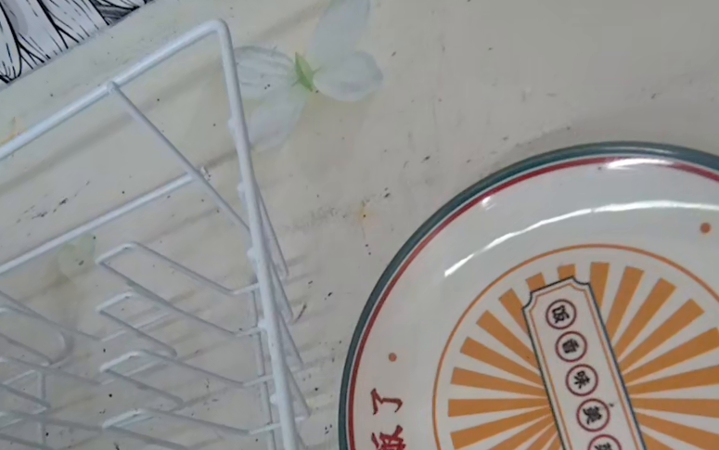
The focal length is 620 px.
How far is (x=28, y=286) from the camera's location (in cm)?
43.4

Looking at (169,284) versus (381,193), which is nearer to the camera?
(381,193)

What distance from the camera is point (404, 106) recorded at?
14.28 inches

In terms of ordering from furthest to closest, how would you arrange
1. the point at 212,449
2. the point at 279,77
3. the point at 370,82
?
the point at 279,77
the point at 370,82
the point at 212,449

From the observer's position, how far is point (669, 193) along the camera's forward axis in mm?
249

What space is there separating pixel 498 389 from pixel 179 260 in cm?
21.8

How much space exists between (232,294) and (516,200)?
168 millimetres

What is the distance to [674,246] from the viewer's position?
24.6cm

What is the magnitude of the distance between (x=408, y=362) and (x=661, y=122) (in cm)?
15.5

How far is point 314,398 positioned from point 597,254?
148mm

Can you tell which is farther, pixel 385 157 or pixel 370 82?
pixel 370 82

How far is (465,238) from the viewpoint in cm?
27.8

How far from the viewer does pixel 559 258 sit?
265mm

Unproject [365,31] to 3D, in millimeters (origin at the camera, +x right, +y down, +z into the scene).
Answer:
(4, -100, 398)

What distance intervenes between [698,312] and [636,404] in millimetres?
40

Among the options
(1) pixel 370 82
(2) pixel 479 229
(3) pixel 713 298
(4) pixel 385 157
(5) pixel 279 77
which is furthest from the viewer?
(5) pixel 279 77

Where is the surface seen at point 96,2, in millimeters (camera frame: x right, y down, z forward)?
(-198, -149, 526)

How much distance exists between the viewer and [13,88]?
53.0 cm

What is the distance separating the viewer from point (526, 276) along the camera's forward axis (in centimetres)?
26.8

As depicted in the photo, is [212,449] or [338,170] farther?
[338,170]

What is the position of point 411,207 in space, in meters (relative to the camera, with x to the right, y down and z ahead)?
(0.027, -0.005, 0.332)

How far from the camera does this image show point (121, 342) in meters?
0.379

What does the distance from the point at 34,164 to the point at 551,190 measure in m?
0.383
